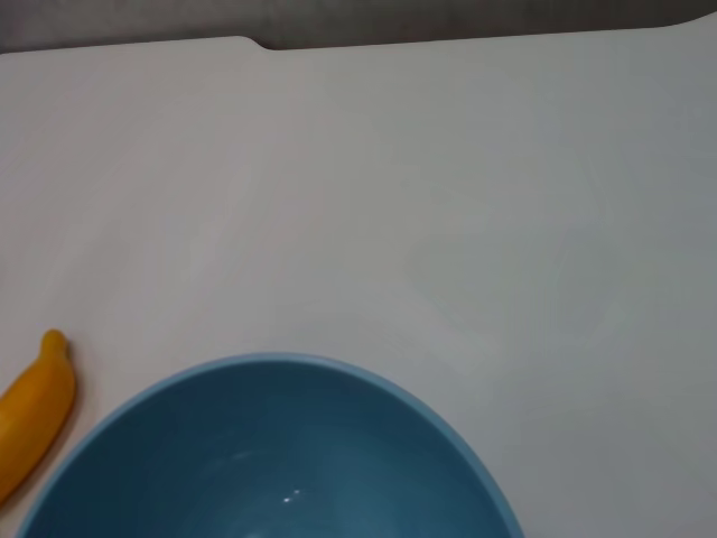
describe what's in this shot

A blue bowl and a yellow-orange banana, both partly cut off by the frame, sit on a pale tabletop with a dark grey strip beyond its far edge.

Give me the depth of point x=627, y=518. Tell me briefly.

0.272 meters.

How far off is point x=19, y=470 from whoever took this picture? Tell me briefly.

Roughly 0.348 meters from the viewpoint.

Estimate depth: the bowl seen at x=270, y=450. Tell me briefly.

0.266 meters, roughly.

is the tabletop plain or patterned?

plain, no pattern

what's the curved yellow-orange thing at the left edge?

a banana, probably a toy one

